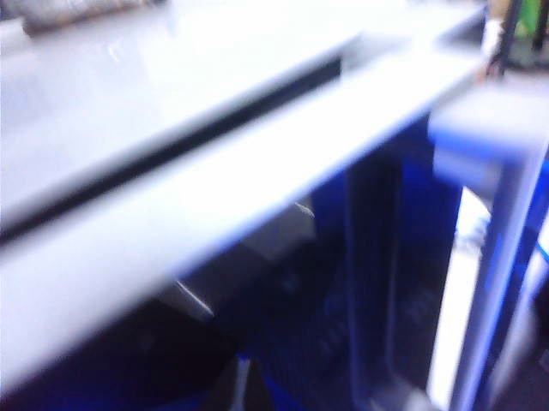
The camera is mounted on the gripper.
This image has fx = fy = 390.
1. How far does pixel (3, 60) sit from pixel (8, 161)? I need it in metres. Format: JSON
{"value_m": 0.156}
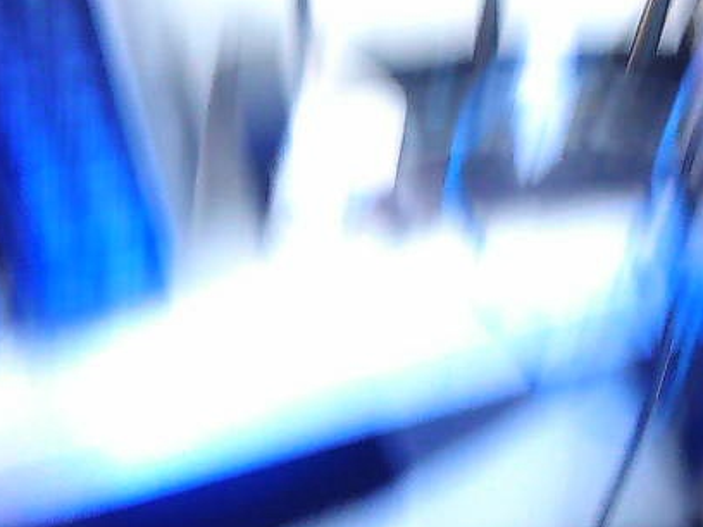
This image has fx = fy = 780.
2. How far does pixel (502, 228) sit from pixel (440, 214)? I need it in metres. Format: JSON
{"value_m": 0.043}
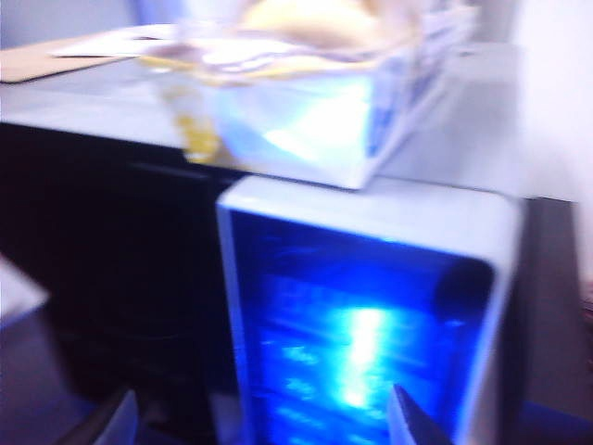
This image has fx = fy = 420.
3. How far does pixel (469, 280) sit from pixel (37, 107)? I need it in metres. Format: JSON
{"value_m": 0.219}
